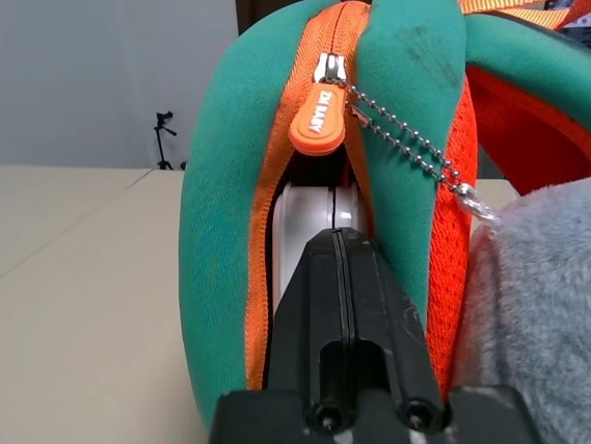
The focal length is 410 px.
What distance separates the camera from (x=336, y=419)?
6.2cm

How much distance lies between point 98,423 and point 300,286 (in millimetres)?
240

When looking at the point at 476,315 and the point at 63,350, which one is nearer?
the point at 476,315

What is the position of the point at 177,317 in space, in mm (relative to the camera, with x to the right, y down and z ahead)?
(-102, 83, 357)

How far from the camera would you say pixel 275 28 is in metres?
0.139

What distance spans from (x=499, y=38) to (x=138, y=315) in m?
0.336

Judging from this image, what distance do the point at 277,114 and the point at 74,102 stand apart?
1976 millimetres

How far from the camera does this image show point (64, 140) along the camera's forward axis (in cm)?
174.5

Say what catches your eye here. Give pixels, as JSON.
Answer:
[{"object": "bead chain", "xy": [408, 151]}]

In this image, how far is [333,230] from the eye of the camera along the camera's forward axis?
109mm

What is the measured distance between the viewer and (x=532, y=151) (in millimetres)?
143

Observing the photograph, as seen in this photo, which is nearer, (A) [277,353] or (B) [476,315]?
(A) [277,353]

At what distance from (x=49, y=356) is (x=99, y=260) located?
146 mm

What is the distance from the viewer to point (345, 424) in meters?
0.060

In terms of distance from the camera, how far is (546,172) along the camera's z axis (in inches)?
5.69

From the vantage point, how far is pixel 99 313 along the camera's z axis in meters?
0.360

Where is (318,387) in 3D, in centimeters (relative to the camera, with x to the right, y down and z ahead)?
(0.4, 2.7, 6.7)

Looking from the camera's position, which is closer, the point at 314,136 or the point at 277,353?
the point at 277,353
